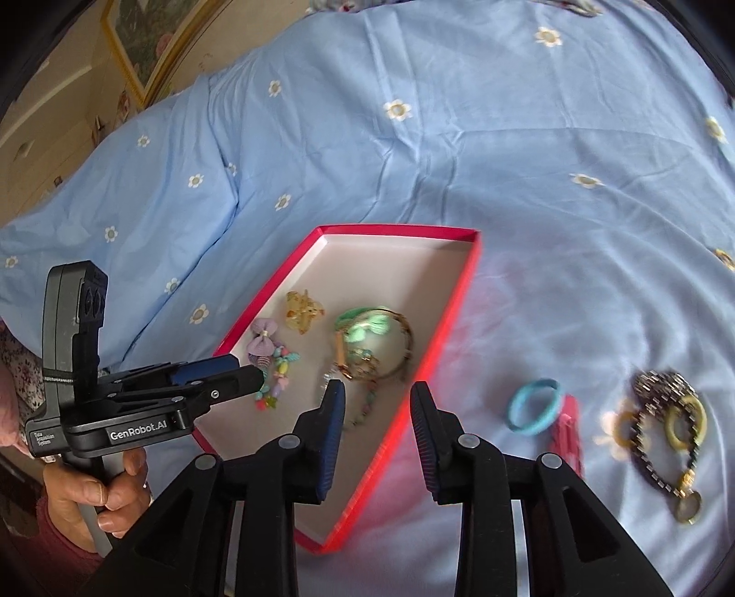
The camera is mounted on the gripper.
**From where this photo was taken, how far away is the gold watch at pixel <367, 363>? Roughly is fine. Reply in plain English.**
From where the picture was taken, the gold watch at pixel <367, 363> is about 9 inches away.

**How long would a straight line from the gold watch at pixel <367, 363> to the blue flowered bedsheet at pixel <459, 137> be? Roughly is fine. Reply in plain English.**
The blue flowered bedsheet at pixel <459, 137> lies at a distance from the gold watch at pixel <367, 363> of about 16 inches.

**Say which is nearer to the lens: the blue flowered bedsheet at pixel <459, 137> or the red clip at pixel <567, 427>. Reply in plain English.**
Looking at the blue flowered bedsheet at pixel <459, 137> and the red clip at pixel <567, 427>, the camera sits closer to the red clip.

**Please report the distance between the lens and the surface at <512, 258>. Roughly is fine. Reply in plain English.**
The z-distance from the camera to the surface at <512, 258> is 10 inches.

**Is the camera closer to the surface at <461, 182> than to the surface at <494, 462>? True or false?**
false

